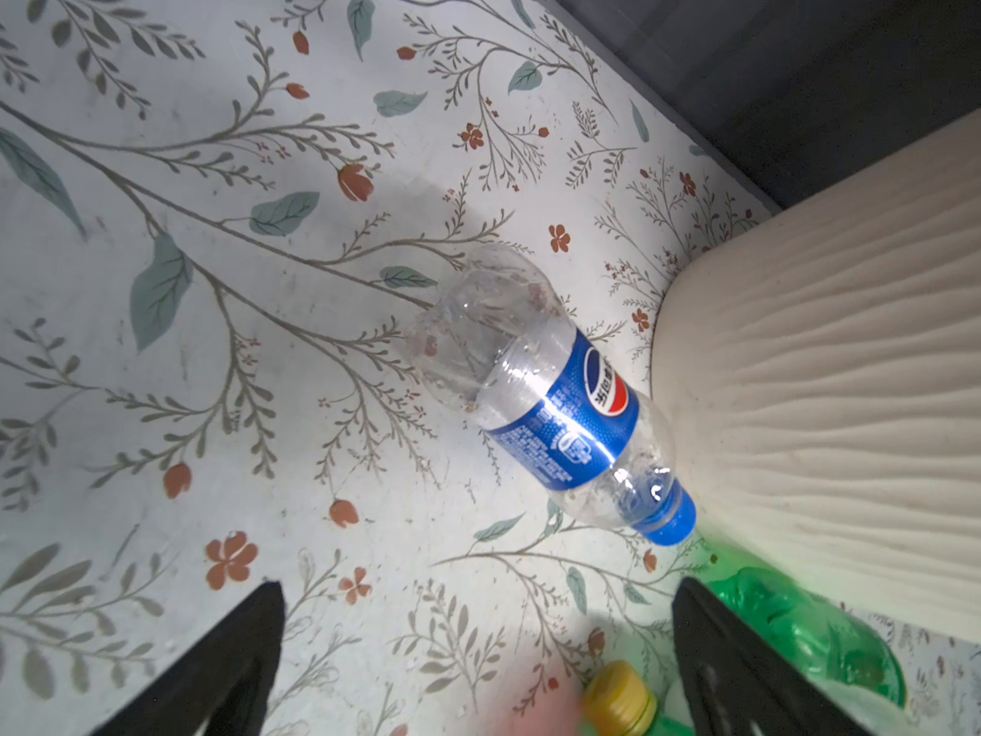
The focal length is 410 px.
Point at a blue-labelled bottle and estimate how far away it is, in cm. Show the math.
Position in the image: (503, 356)
Edges: (520, 462), (608, 362)
Apparent size = √((608 − 520)² + (462 − 362)²) = 133 px
Real size ≈ 5.1 cm
Distance from the camera = focal length × real size / apparent size = 410 × 5.1 / 133 = 15.7 cm
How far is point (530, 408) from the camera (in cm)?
15.2
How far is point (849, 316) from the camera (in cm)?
16.9
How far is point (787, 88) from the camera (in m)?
0.325
